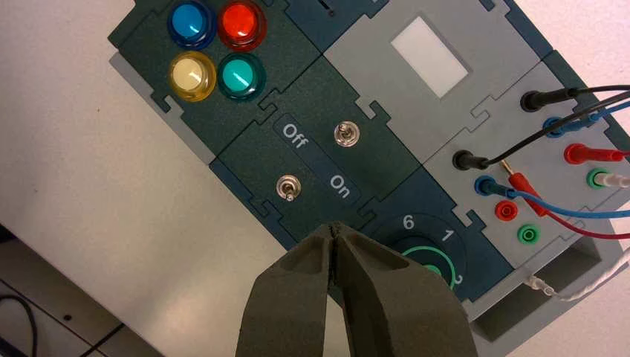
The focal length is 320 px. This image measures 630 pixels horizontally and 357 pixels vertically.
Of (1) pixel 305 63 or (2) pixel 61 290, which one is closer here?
(1) pixel 305 63

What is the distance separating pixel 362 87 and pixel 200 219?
0.691 feet

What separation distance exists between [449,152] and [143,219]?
0.29 meters

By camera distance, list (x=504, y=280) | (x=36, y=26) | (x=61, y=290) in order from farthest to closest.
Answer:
(x=61, y=290)
(x=36, y=26)
(x=504, y=280)

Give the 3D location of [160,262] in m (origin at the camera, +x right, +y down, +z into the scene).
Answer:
(-0.161, 0.091, 0.329)

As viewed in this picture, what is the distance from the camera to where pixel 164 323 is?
1.106ft

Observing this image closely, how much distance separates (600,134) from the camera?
0.21 m

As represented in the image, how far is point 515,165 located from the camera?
0.700 ft

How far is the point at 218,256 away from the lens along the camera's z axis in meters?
0.33

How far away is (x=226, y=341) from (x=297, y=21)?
1.042 ft

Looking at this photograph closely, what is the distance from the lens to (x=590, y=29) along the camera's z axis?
269mm

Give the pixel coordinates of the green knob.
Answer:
(431, 262)

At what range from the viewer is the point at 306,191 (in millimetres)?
225

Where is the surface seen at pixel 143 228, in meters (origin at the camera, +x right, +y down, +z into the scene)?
(-0.176, 0.054, 0.325)

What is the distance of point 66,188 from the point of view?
0.32 metres

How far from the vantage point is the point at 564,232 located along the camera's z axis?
219 mm

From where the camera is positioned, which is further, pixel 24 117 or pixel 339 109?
pixel 24 117

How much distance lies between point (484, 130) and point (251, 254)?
9.37 inches
